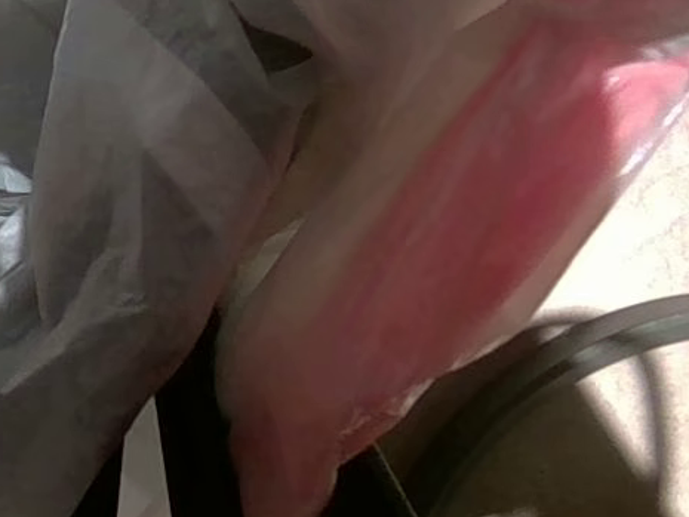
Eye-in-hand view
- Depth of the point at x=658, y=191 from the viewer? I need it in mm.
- 371 mm
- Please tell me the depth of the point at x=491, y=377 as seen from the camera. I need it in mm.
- 365 mm
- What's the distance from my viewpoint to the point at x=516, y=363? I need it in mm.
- 367 mm
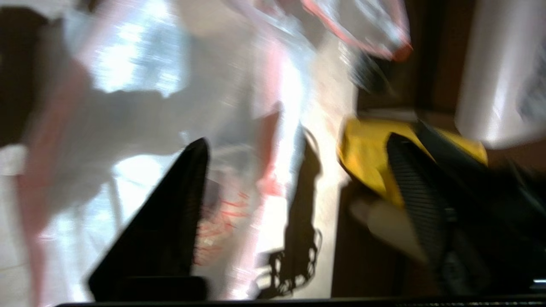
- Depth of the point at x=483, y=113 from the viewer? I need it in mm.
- 542 mm
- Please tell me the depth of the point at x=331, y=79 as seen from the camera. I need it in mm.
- 807 mm
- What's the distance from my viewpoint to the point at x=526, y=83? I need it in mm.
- 533 mm
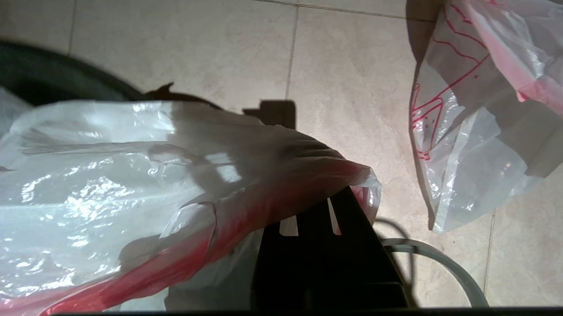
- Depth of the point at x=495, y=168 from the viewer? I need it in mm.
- 325 mm
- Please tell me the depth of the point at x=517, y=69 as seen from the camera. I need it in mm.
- 244 mm
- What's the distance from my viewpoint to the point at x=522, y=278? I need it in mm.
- 384 mm
